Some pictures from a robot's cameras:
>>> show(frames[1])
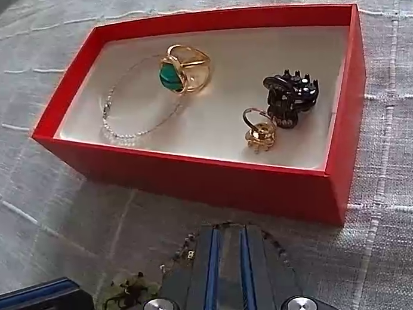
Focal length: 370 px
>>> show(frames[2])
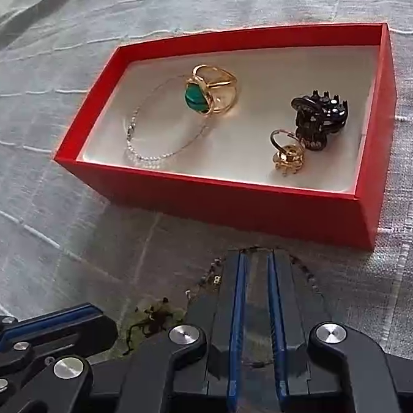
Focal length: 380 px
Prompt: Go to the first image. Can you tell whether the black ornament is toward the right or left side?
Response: right

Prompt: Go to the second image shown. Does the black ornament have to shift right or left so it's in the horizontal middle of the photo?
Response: left

